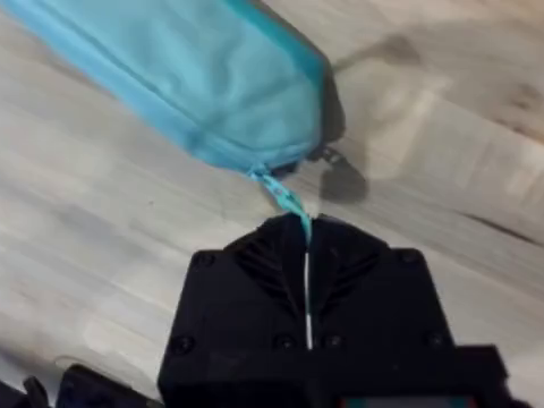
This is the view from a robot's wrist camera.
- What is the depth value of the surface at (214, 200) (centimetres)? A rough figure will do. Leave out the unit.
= 30
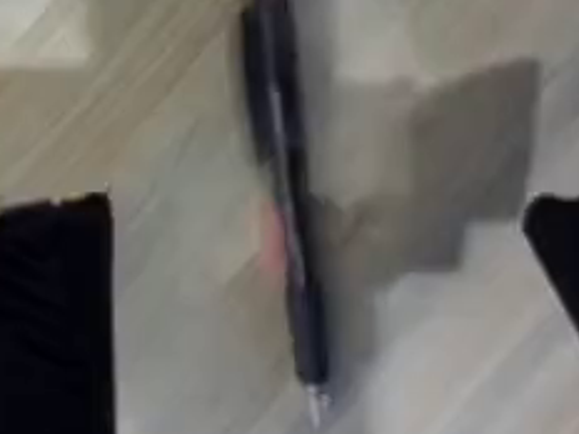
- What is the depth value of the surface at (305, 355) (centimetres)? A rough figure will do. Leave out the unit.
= 30
